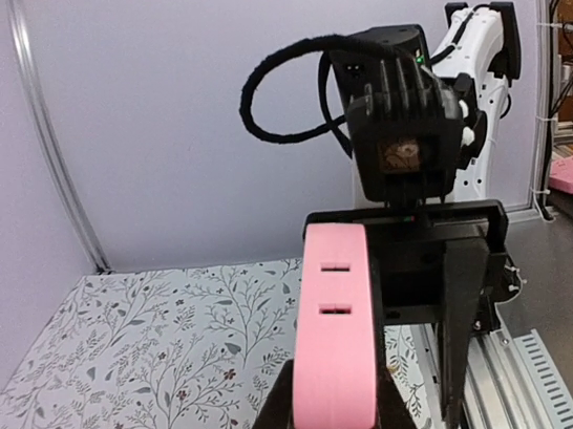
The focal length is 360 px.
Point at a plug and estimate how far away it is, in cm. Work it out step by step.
Location: (336, 334)
Endpoints: (296, 336), (375, 336)
Apparent size = 375 - 296 = 79 px
Physical size ≈ 1.6 cm
Depth = focal length × physical size / apparent size = 360 × 1.6 / 79 = 7.3 cm
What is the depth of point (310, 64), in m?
0.583
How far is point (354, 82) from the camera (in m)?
0.192
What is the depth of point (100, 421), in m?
0.357
